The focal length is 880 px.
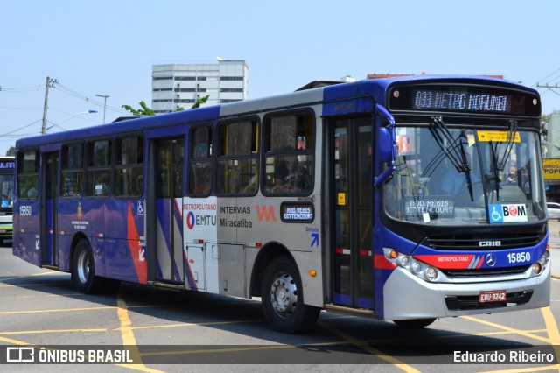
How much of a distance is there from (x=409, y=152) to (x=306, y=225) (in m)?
1.81

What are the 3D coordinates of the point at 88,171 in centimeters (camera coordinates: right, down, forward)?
(-361, -29, 1664)

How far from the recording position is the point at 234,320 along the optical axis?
41.8ft

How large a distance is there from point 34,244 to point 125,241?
4.35m

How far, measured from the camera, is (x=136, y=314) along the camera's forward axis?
1348 centimetres

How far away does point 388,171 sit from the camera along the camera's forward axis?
31.0ft

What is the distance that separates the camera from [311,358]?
940 cm

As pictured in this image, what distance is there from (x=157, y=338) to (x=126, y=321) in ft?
5.61

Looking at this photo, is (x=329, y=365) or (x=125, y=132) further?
(x=125, y=132)

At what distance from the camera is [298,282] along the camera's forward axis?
10922 mm

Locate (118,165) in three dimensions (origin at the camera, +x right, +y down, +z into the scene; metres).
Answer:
(-2.85, -0.36, 15.54)

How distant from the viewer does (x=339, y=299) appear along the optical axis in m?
10.4

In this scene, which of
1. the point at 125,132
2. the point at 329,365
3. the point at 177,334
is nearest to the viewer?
the point at 329,365

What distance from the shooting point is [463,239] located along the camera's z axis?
952cm

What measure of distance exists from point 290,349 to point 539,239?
3.14 metres

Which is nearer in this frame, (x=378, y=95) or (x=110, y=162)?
(x=378, y=95)

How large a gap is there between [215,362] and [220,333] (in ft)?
7.13

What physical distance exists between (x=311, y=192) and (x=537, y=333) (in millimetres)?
3548

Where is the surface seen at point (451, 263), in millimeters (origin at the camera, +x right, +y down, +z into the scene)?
(1837, 827, 9406)

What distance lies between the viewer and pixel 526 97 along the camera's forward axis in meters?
10.5

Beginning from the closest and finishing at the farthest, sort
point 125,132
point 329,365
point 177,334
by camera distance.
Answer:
1. point 329,365
2. point 177,334
3. point 125,132

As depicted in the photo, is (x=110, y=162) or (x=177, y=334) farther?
(x=110, y=162)

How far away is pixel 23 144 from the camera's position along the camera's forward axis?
19.6m
